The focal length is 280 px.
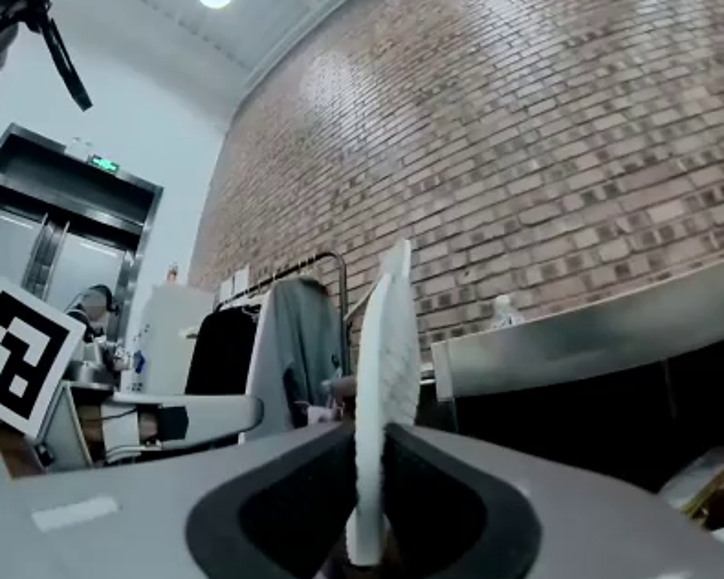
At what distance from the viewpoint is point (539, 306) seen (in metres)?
0.68

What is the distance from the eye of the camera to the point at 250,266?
1.86 metres

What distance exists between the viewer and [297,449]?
0.08 metres

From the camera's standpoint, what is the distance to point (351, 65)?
1.83 metres

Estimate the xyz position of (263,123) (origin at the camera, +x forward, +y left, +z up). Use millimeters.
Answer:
(2708, 1109, 1828)

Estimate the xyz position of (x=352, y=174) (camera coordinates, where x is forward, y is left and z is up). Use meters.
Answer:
(1.372, 0.050, 0.595)

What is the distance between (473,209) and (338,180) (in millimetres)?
821

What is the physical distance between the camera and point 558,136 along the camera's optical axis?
73.8 cm

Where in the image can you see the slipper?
(378,367)

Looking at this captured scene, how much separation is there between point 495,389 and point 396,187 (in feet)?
3.35

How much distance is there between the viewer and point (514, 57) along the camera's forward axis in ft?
2.99

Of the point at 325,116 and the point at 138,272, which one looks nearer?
the point at 325,116

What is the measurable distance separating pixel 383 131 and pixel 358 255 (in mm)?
697

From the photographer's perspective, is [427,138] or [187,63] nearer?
[427,138]

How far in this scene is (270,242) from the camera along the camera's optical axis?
5.734 ft

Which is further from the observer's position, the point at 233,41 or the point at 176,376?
the point at 233,41

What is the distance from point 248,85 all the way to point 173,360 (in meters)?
4.48

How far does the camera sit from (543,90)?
797mm
